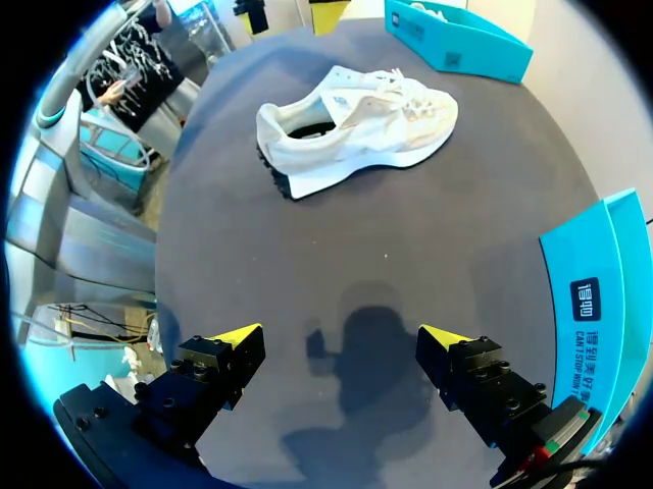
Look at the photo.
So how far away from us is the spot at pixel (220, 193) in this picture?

303 millimetres

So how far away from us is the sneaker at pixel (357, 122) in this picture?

193 millimetres

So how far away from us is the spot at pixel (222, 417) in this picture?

217 millimetres

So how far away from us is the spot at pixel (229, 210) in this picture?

292 millimetres

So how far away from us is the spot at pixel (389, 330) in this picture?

225 millimetres

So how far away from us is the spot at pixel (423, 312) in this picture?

224 millimetres

